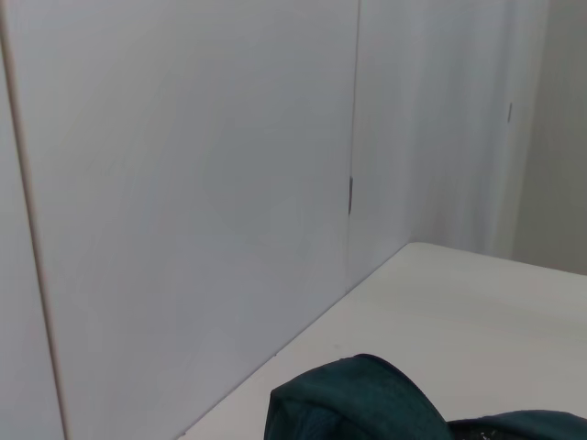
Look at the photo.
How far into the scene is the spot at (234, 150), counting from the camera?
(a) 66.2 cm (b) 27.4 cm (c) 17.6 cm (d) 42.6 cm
d

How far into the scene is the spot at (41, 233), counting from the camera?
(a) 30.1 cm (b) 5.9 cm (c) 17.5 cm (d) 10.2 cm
a

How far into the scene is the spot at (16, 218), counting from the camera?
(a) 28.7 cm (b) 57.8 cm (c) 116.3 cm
a

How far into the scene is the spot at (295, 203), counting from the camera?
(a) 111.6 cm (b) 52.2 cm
b

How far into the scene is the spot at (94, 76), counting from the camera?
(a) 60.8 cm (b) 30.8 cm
b

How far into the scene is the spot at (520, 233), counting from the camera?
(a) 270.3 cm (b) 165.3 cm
b

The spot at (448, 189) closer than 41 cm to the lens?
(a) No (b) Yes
a

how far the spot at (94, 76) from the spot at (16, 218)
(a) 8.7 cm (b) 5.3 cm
a

